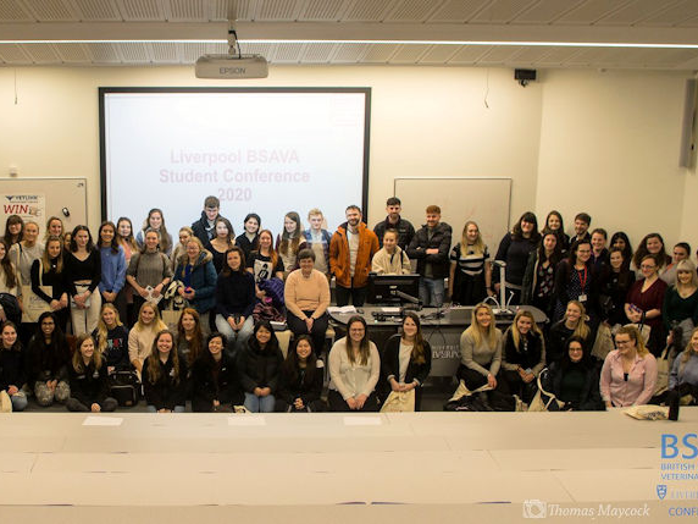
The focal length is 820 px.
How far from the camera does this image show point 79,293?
294 inches

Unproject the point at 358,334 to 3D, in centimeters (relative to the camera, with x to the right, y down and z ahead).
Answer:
(7, 55, 628)

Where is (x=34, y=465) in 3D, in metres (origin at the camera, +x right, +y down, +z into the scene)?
(-1.09, 0.71, 2.85)

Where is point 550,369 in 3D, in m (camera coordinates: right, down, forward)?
(1.60, 0.85, 6.49)

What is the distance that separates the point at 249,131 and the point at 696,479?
7488 mm

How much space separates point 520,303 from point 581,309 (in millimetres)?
1661

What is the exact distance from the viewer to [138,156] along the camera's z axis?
932 centimetres

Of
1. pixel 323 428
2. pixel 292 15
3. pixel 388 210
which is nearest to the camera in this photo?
pixel 323 428

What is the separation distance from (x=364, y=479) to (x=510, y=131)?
24.9ft

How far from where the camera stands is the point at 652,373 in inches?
241

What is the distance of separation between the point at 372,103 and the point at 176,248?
2.95m

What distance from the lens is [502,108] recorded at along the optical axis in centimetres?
954

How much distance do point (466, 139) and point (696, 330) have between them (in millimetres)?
3976

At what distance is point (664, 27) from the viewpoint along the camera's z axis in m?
5.75

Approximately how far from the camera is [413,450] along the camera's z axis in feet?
10.8

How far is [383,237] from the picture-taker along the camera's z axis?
8553mm

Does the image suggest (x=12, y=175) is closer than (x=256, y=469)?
No

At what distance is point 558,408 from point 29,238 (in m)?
4.92

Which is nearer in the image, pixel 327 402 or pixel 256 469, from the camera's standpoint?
pixel 256 469

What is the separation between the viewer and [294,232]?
8.40 metres

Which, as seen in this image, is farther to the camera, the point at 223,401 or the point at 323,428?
the point at 223,401

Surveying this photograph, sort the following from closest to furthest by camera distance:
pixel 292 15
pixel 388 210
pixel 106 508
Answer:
1. pixel 106 508
2. pixel 292 15
3. pixel 388 210

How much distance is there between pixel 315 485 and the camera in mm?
2526
